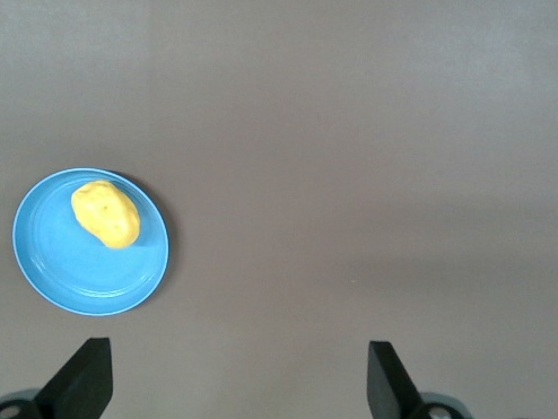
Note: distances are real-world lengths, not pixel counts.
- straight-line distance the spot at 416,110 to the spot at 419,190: 10.3 cm.
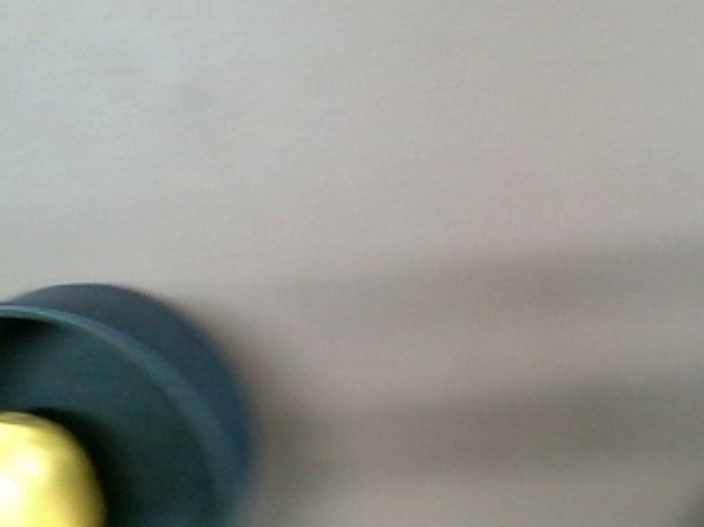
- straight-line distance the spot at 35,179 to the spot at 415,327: 19.4 cm.
